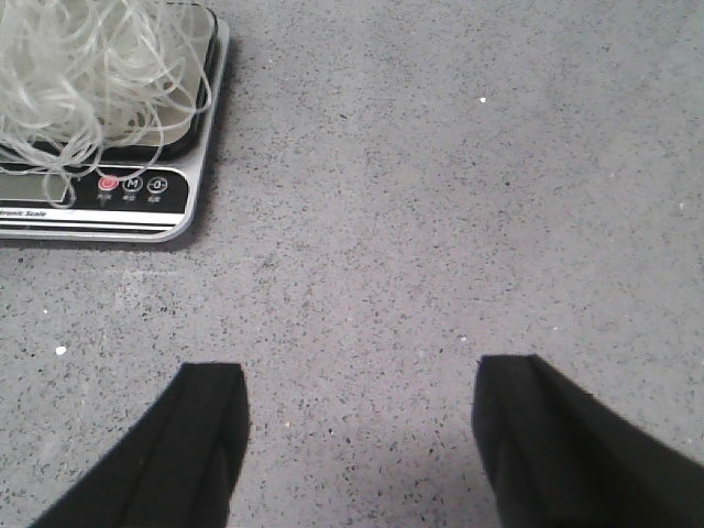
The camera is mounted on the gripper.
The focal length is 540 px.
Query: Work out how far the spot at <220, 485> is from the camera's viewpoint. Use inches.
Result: That's 3 inches.
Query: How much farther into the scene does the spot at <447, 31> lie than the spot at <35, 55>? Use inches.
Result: I'd say 5 inches.
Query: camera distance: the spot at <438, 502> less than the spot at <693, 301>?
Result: yes
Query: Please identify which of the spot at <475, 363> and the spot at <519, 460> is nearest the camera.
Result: The spot at <519, 460> is closer.
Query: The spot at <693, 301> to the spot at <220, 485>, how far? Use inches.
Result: Estimated: 13 inches.
